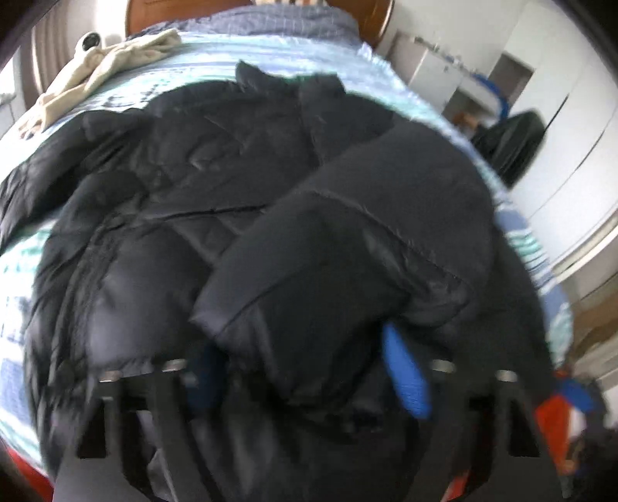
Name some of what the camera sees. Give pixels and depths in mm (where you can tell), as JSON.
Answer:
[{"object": "cream garment", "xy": [96, 73]}, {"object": "bed", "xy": [270, 53]}, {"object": "black puffer jacket", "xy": [240, 185], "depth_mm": 174}]

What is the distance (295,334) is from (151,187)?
0.566 ft

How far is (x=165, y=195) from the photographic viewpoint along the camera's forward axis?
0.530 feet

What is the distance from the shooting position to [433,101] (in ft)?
4.217

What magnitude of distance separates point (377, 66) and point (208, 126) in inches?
40.24

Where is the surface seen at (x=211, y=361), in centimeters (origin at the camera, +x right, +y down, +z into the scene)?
(-3.6, 3.8, 8.0)

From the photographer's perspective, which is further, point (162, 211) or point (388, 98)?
point (388, 98)

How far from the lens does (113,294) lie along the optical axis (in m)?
0.109

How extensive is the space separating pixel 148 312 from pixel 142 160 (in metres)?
0.157

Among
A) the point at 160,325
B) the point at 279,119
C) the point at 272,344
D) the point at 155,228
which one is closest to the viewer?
the point at 272,344

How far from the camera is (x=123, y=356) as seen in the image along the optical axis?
9.5cm

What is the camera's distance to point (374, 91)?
51.4cm

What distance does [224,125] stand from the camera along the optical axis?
22.2cm

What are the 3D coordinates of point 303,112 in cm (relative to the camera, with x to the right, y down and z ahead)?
(-0.6, -20.5, 28.8)

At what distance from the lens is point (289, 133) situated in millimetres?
242

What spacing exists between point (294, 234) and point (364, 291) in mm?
39

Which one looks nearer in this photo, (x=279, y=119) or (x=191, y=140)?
(x=191, y=140)

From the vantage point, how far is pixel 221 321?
0.284ft
